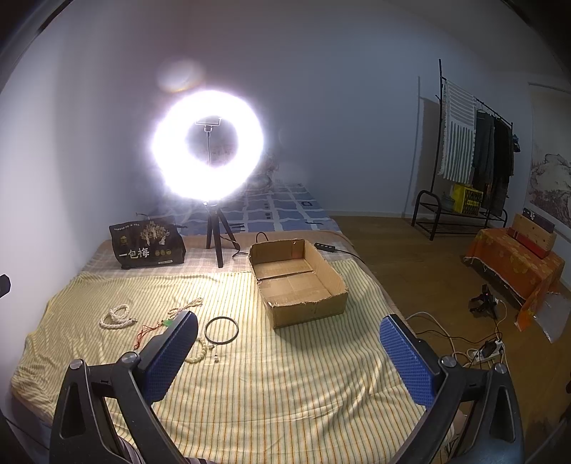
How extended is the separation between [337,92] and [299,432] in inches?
82.12

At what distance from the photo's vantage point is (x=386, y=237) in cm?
164.8

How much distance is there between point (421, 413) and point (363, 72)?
88.17 inches

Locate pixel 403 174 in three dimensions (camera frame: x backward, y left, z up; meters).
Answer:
(-1.914, -1.179, 0.748)

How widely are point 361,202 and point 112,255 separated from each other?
6.613 feet

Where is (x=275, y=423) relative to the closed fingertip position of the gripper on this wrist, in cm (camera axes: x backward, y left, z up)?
(-11.7, 1.7, -21.9)

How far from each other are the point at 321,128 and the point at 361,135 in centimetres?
38.2

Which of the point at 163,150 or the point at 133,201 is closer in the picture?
the point at 163,150

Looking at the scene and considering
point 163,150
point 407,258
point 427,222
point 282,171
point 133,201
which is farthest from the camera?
point 427,222

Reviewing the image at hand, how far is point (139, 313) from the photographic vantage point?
0.417 meters

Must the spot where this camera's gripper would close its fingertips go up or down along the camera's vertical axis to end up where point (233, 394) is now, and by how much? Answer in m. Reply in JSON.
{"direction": "down", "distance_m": 0.194}

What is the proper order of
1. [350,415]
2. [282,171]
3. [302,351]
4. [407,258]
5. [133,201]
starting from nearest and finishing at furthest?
[350,415], [302,351], [133,201], [407,258], [282,171]

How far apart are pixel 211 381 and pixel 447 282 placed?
1.369m

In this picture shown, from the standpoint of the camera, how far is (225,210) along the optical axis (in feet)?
3.647

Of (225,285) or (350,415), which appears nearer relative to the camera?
(350,415)

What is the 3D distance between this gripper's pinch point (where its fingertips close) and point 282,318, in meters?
0.285

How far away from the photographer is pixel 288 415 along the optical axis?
25.9cm

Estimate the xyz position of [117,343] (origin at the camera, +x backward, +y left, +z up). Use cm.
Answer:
(-32.8, 35.5, -19.9)

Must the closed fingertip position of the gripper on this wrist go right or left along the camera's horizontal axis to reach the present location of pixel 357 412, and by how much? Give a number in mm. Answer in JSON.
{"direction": "right", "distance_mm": 110}

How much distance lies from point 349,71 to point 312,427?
87.14 inches

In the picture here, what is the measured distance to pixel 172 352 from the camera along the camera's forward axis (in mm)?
78

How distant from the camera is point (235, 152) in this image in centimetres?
52.4

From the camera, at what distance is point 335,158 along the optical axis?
179.6cm

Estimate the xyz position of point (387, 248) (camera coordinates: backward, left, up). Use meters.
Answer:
(-1.474, -0.731, -0.003)

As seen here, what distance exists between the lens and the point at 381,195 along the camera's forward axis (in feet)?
6.573

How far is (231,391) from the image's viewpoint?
0.290 m

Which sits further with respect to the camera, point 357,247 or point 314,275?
point 357,247
